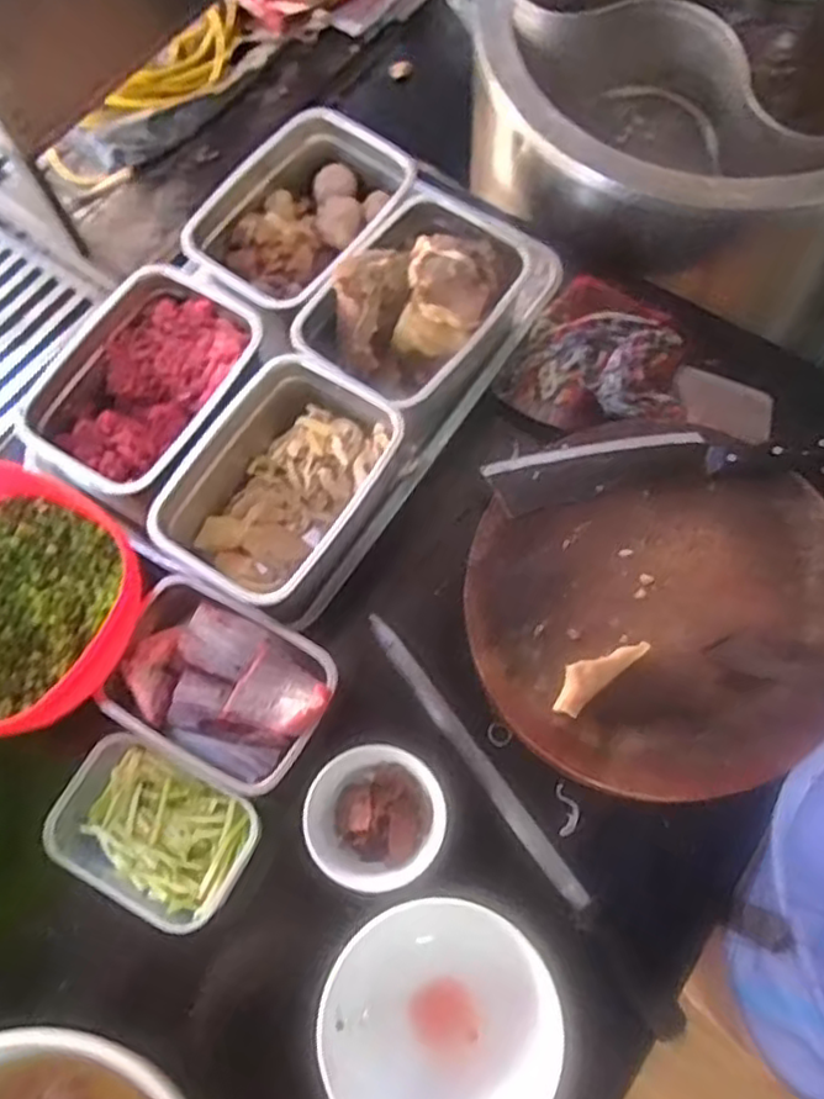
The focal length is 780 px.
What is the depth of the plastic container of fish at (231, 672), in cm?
65.3
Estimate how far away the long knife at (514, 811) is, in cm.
64.3
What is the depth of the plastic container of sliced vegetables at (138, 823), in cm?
62.3
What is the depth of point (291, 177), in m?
0.734
